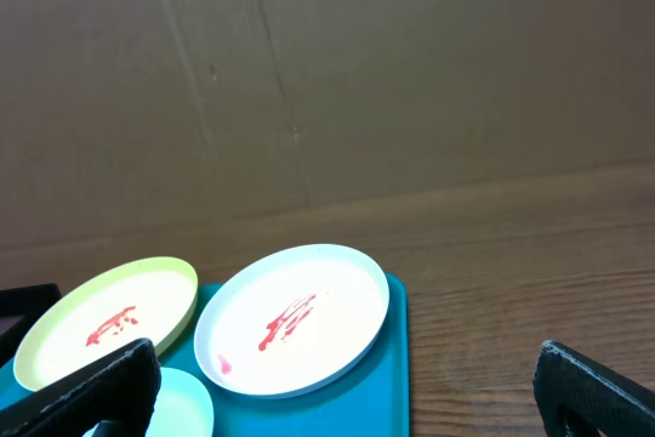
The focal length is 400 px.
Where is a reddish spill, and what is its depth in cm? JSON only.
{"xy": [295, 311], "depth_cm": 38.8}
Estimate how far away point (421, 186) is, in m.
0.616
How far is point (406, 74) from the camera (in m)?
0.549
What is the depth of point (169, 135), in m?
0.634
